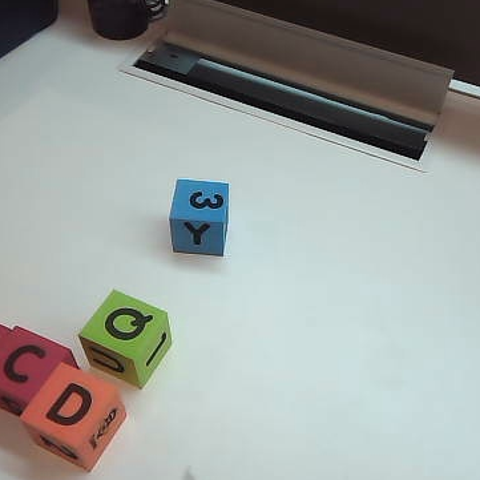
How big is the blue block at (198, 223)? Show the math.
Real span ≈ 6.8 cm
Edges: (196, 253), (202, 181)
Apparent span = √((202 - 196)² + (253 - 181)²) = 72 px
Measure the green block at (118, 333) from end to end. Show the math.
Real span ≈ 6.7 cm
Edges: (90, 319), (162, 355)
Apparent span = √((162 - 90)² + (355 - 319)²) = 80 px
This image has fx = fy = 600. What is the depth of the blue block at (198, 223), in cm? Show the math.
Distance = focal length × real span / apparent span = 600 × 6.8 / 72 = 56.7 cm
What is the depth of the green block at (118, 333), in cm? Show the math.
Distance = focal length × real span / apparent span = 600 × 6.7 / 80 = 50.2 cm
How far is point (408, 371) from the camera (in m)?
0.523
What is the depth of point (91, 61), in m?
0.762
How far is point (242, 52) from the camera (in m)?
0.780
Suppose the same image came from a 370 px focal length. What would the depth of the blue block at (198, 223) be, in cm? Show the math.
Distance = focal length × real span / apparent span = 370 × 6.8 / 72 = 34.9 cm
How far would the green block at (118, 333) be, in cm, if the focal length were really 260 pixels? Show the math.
Distance = focal length × real span / apparent span = 260 × 6.7 / 80 = 21.8 cm
